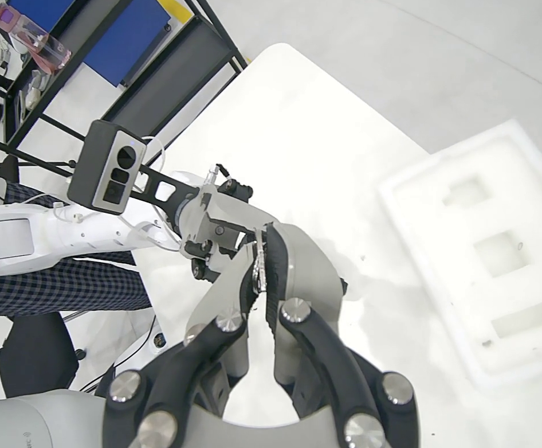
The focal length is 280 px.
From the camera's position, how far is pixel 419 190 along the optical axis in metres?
0.41

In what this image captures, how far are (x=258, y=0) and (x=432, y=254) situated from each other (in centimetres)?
188.7

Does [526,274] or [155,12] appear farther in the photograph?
[155,12]

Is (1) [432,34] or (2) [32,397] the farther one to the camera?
(1) [432,34]

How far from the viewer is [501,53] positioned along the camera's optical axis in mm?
1013

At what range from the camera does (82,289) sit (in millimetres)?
830

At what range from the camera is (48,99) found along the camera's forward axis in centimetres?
81.2

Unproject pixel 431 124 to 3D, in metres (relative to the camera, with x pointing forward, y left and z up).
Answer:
(1.050, -0.605, 0.378)

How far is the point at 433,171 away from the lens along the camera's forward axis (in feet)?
1.32

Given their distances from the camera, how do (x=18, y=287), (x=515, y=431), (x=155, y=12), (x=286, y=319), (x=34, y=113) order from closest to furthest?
(x=286, y=319)
(x=515, y=431)
(x=18, y=287)
(x=34, y=113)
(x=155, y=12)

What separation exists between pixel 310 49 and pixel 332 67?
185 millimetres

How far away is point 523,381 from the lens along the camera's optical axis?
0.31 m

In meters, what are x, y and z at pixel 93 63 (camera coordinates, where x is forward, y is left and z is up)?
(1.718, 1.101, 0.990)

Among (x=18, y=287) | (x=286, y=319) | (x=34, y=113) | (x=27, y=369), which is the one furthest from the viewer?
(x=27, y=369)

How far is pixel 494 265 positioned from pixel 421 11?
1354 millimetres

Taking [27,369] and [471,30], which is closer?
[27,369]

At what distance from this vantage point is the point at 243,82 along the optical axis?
26.40 inches

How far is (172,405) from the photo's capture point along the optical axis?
0.06m

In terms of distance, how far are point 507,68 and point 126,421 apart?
144.3cm

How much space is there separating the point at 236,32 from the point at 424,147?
4.261ft

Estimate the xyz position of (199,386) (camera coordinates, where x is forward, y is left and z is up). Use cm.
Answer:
(6.8, 1.9, -4.2)

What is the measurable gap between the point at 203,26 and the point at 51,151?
1.75 meters

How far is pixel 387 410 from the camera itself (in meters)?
0.06
